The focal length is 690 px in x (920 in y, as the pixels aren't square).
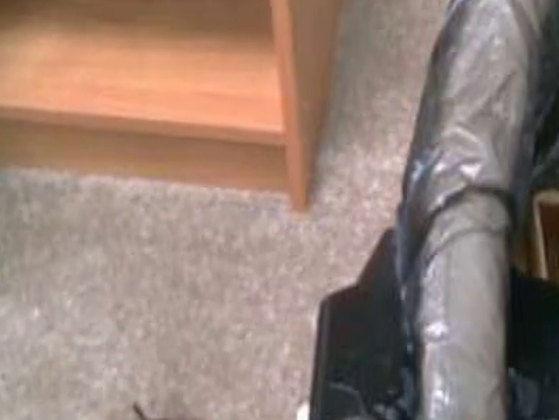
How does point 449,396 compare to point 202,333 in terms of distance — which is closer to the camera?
point 449,396

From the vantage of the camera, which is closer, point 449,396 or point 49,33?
point 449,396

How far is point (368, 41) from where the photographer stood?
2.433ft

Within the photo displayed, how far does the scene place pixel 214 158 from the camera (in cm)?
65.1

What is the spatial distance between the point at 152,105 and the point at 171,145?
3.8 cm

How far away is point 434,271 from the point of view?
0.362 feet

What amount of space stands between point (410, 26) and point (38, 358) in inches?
17.18

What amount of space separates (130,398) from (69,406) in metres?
0.047

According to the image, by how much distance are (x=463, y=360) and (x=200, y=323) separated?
0.508m

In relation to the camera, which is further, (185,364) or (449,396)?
(185,364)

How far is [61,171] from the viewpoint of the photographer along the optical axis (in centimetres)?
69.9

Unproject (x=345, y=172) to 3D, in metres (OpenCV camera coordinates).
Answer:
(0.066, -0.027, 0.660)

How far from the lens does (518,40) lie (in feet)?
0.388

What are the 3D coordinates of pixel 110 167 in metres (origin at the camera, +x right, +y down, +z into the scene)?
(-0.155, -0.030, 0.683)

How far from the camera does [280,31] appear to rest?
1.736 ft

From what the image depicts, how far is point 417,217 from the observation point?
0.118 metres

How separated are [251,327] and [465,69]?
19.01 inches

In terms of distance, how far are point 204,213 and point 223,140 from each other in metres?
0.058

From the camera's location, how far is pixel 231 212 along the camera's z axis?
65.3 cm

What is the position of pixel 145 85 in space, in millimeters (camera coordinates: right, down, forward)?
(-115, -83, 641)

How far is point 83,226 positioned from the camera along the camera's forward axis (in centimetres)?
66.4
